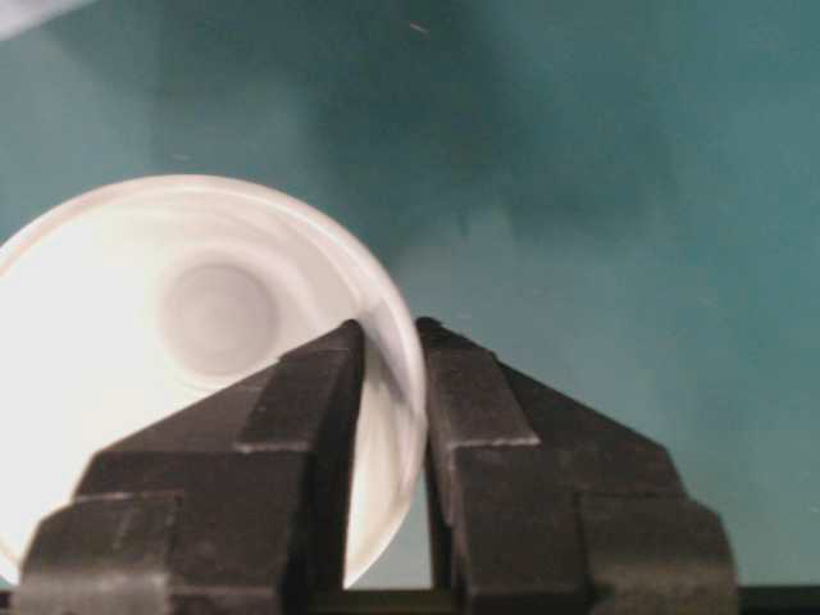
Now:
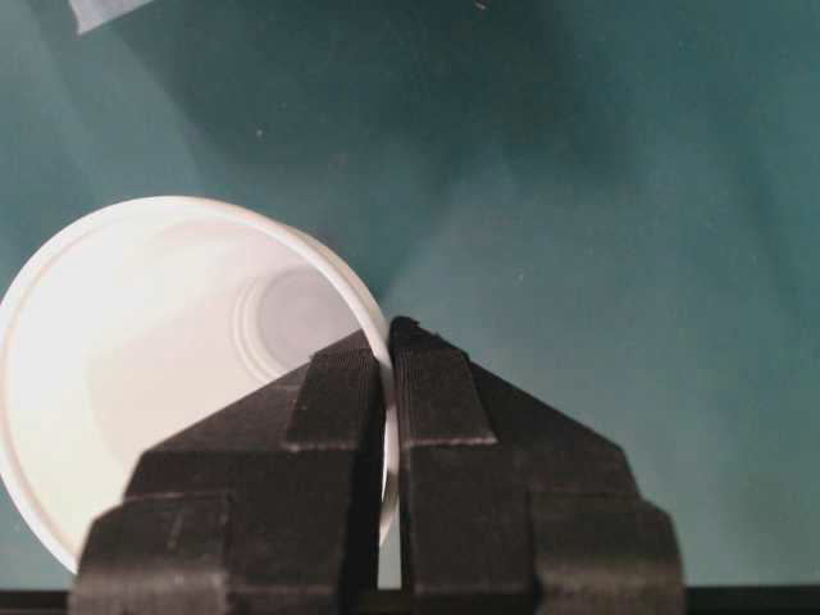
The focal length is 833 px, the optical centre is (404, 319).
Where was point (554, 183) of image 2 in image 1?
[503, 210]
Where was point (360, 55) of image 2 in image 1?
[295, 67]
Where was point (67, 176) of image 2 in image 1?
out of view
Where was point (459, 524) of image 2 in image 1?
on the gripper
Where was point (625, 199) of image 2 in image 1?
[578, 228]
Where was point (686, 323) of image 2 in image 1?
[639, 360]
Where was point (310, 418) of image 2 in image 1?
on the gripper
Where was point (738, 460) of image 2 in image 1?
hidden
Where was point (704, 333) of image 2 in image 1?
[658, 371]
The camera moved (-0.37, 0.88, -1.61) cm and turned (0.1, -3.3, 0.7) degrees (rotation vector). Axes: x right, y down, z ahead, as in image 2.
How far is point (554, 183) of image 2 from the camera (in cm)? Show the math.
Match in image 1: (503, 210)
Lens distortion: small
Without the rotation = (503, 210) rotated by (-0.1, 3.3, -0.7) degrees = (551, 209)
Disparity in y = 209 − 183 = 26 px
Pixels from centre = 209 − 319 = -110 px
Depth = (focal length × move down − pixels from centre × move ahead) / disparity = (833 × 0.88 − (-110) × (-1.61)) / 26 = (733.04 − 177.1) / 26 = 555.94 / 26 = 21.4 cm
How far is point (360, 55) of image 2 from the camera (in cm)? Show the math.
Match in image 1: (295, 67)
Lens distortion: small
Without the rotation = (295, 67) rotated by (-0.1, 3.3, -0.7) degrees = (340, 71)
Disparity in x = 340 − 360 = -20 px
Pixels from centre = 340 − 404 = -64 px
Depth = (focal length × move right − pixels from centre × move ahead) / disparity = (833 × (-0.37) − (-64) × (-1.61)) / (-20) = (-308.21 − 103.04) / (-20) = -411.25 / (-20) = 20.6 cm
